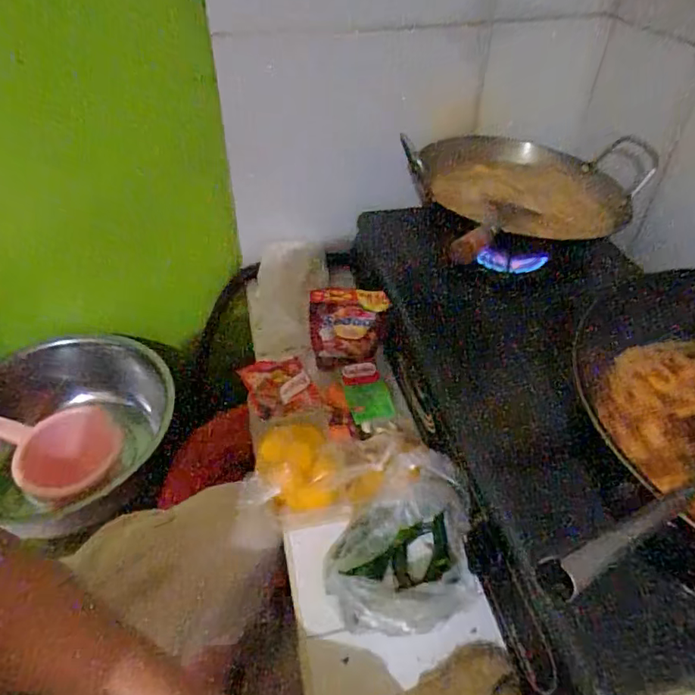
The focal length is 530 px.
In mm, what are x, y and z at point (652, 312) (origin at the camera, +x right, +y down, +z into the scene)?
(341, -40, 592)

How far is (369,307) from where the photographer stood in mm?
714

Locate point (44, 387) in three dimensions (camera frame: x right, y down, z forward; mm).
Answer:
(-530, 68, 928)

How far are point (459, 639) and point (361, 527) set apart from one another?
0.139 m

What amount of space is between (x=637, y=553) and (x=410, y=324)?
363 millimetres

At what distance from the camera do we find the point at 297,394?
69.3 centimetres

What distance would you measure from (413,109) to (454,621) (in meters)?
0.581

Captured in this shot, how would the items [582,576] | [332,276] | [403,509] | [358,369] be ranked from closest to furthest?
1. [582,576]
2. [403,509]
3. [358,369]
4. [332,276]

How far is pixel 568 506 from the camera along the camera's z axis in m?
0.505

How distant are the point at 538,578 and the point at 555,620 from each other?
3.5 cm

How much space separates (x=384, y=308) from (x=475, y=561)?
0.333 metres

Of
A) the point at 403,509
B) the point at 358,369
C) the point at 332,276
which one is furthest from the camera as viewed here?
the point at 332,276

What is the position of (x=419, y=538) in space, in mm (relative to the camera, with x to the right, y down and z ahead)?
(80, 212, 598)

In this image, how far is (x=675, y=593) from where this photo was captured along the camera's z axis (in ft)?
1.491

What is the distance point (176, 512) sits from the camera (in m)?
0.586

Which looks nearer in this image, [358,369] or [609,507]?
[609,507]

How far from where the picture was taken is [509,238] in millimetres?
752

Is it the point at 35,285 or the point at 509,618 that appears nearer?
the point at 509,618

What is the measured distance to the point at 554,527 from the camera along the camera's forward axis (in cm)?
50.4

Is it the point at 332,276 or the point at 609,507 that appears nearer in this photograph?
the point at 609,507

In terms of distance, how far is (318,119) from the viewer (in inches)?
24.57

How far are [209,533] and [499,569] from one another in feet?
0.987

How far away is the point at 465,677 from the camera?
0.489m
